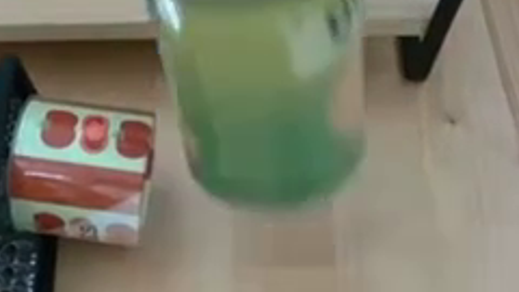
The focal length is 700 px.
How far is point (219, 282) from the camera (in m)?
0.326
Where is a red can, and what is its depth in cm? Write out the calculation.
Position in the image: (81, 169)
Opposite edges: (10, 162), (149, 181)
Span in pixels = sqrt((149 - 10)**2 + (181 - 162)**2) = 140 px
True span ~ 5.9 cm
Distance from the camera = focal length * true span / span in pixels = 700 * 5.9 / 140 = 29.5 cm
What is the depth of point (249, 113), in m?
0.206
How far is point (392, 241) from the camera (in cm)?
32.7
